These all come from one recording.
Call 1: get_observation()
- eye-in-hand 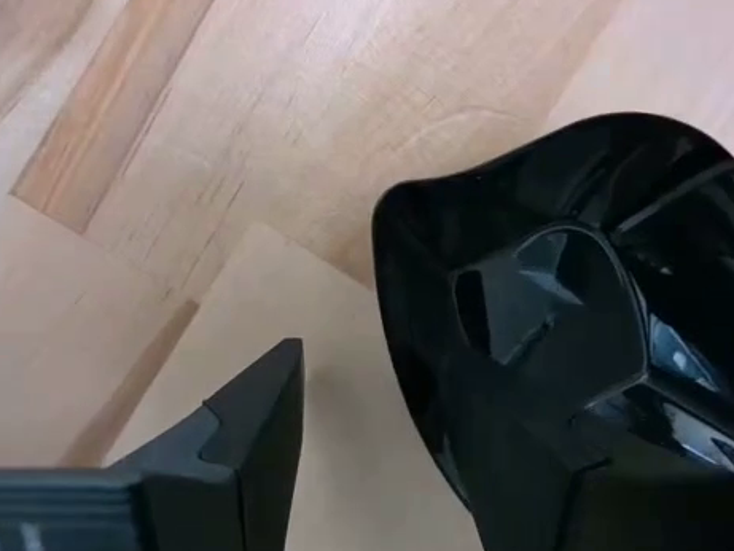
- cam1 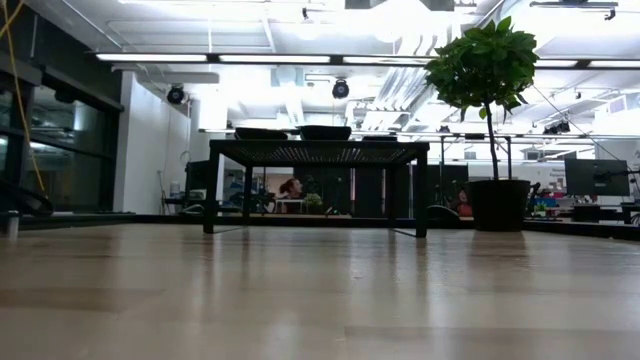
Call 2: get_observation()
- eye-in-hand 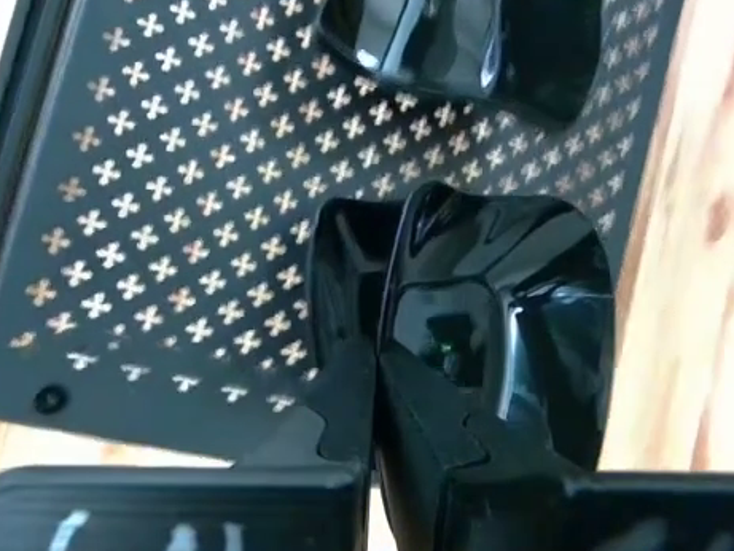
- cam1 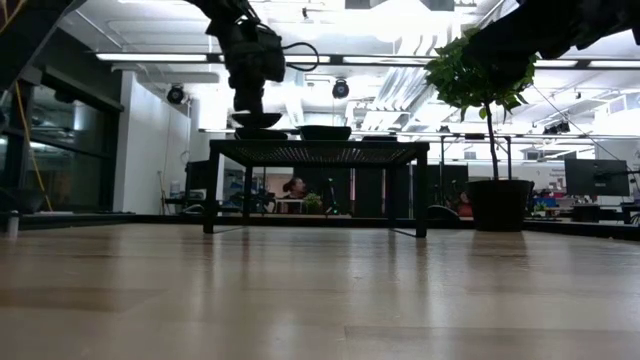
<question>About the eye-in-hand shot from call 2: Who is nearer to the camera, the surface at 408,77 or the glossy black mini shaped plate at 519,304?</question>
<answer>the glossy black mini shaped plate at 519,304</answer>
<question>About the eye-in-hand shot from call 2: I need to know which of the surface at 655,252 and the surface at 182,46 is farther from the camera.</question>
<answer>the surface at 655,252</answer>
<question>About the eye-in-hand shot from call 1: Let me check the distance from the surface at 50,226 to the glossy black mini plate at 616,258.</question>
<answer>~119 millimeters</answer>
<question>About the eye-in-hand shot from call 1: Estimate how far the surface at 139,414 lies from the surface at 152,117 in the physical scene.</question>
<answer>~64 millimeters</answer>
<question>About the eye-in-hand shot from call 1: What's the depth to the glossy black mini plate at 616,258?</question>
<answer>~113 millimeters</answer>
